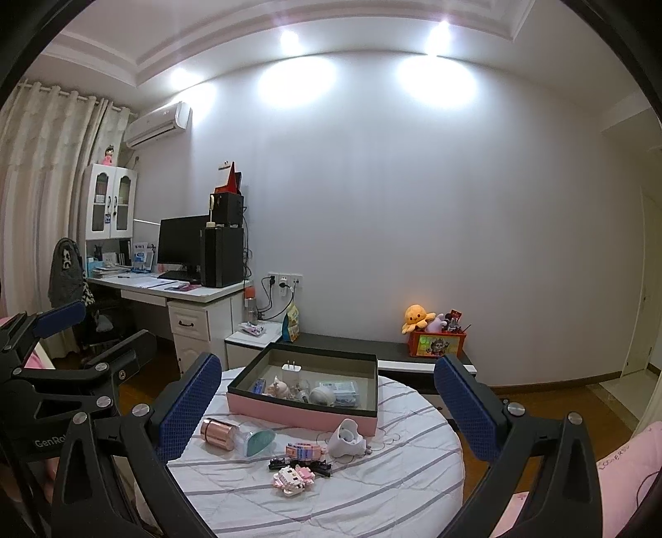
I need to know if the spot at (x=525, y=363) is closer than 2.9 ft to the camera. no
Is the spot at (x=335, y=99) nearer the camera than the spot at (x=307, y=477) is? no
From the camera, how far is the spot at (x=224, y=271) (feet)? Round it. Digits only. 5
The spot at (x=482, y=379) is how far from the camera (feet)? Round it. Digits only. 5
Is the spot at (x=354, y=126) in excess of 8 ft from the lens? no
